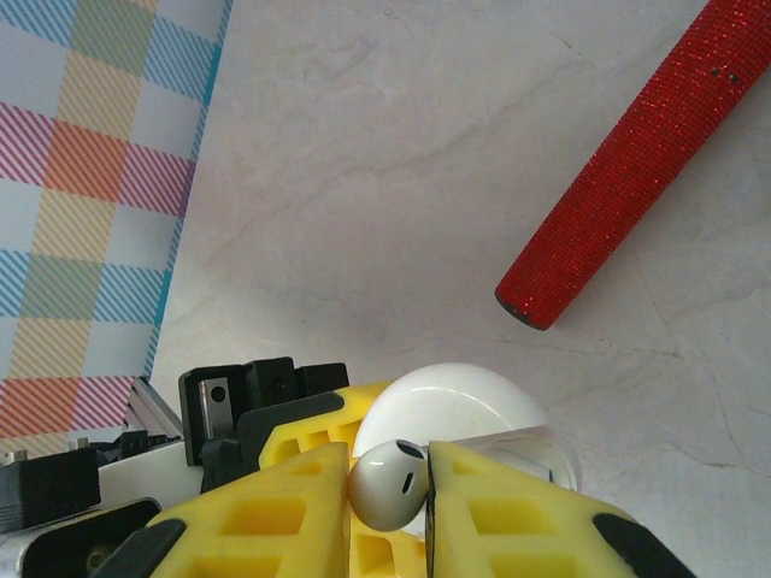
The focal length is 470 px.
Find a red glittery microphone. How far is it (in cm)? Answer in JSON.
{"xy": [721, 54], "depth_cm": 20.7}
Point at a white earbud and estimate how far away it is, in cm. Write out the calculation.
Location: (389, 476)
Edges: (388, 442), (388, 530)
Size in the image = 530 − 442 = 88 px
True size ≈ 1.4 cm
Distance = focal length × true size / size in the image = 470 × 1.4 / 88 = 7.5 cm
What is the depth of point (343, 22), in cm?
46.3
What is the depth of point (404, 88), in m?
0.396
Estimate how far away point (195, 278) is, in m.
0.629
